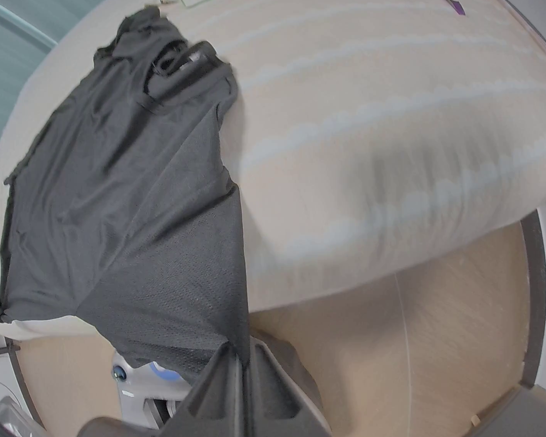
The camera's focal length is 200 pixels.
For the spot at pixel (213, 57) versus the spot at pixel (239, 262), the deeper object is the spot at pixel (213, 57).
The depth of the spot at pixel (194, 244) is 5.4 inches.
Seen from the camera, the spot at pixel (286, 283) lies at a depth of 5.4 inches.
